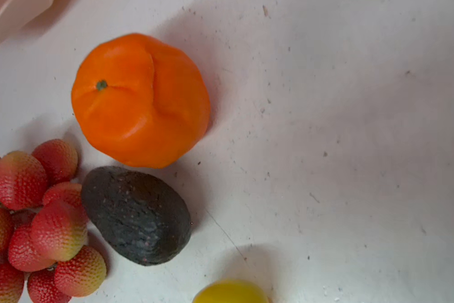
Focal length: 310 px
Q: Seen through the back of a slide of this image, which side holds the dark avocado, left or right?
A: right
Q: If you ran np.fliplr on the photo, which side would the dark avocado appear on, right or left?
A: right
